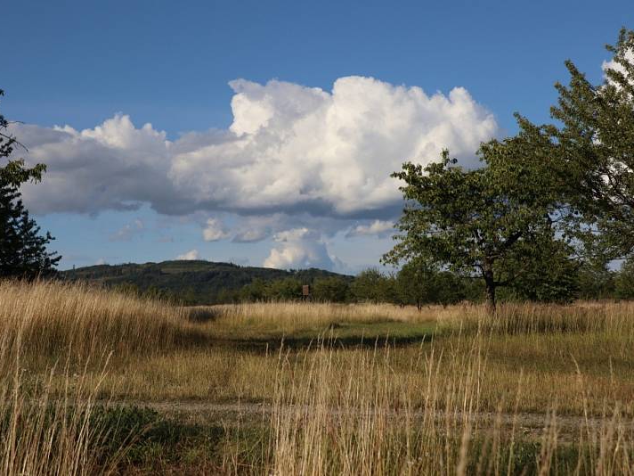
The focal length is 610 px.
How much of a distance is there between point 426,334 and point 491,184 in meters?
6.58

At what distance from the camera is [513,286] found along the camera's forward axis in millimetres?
25897

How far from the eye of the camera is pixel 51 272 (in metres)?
35.9

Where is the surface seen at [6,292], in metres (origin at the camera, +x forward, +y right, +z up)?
(16.18, -8.15, -1.44)

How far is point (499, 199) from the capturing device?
82.6 ft

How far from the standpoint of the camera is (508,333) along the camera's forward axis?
804 inches

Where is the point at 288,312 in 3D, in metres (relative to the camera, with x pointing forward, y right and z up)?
(34.05, -1.60, -4.13)

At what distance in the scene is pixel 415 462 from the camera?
16.8 ft

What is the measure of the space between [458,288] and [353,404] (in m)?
38.5

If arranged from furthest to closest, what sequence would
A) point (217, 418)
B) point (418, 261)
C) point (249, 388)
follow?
point (418, 261) → point (249, 388) → point (217, 418)

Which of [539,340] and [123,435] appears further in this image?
[539,340]

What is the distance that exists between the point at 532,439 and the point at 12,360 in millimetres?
10023

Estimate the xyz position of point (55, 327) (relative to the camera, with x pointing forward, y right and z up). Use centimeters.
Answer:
(1589, -674, -231)

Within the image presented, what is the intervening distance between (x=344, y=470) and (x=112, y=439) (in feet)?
9.19

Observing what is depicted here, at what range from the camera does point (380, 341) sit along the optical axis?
2203 centimetres

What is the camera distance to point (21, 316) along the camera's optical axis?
15.2m

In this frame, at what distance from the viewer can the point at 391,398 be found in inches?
438

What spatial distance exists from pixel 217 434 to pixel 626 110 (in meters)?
16.8

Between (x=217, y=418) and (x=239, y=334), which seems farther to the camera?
(x=239, y=334)

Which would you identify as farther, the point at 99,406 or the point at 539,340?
the point at 539,340

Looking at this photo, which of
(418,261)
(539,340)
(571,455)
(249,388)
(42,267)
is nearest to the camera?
(571,455)

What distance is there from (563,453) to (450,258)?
18.5 meters

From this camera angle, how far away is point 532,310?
2204 centimetres
